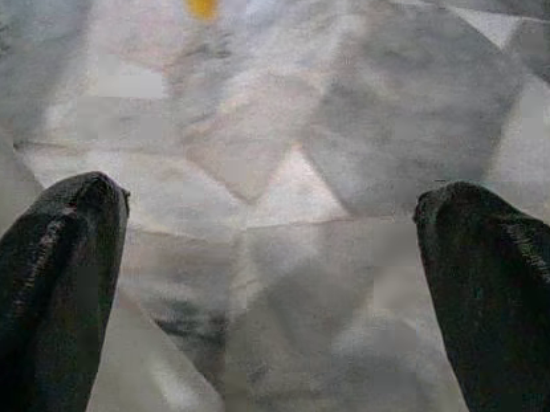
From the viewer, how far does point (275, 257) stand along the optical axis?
0.823 m

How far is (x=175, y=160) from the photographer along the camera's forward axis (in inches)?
35.85

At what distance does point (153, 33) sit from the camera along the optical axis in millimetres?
1074

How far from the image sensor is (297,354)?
751mm

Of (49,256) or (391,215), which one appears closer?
(49,256)

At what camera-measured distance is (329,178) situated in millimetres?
886

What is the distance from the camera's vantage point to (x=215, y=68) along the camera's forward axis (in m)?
1.016

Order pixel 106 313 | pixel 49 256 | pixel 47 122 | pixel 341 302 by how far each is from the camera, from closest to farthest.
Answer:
pixel 49 256
pixel 106 313
pixel 341 302
pixel 47 122

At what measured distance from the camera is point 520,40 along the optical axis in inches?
40.08

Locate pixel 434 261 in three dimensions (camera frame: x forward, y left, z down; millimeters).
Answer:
(96, -28, 10)

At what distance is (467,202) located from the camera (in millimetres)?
86

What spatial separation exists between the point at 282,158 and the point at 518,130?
0.400 meters

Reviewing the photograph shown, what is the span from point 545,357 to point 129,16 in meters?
1.172

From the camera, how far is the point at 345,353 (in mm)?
751

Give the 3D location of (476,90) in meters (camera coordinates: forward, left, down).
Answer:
(0.963, -0.356, -0.204)

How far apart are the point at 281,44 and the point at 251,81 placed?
11.1 cm

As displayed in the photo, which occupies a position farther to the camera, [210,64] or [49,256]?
[210,64]

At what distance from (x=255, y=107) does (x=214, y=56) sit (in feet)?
0.517

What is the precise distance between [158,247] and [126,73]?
38.4 cm

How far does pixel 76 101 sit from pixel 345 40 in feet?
1.727

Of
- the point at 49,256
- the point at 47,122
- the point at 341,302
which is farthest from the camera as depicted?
the point at 47,122

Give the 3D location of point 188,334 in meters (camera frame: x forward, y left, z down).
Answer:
(0.768, 0.124, 0.184)

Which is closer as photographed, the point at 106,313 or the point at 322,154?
the point at 106,313
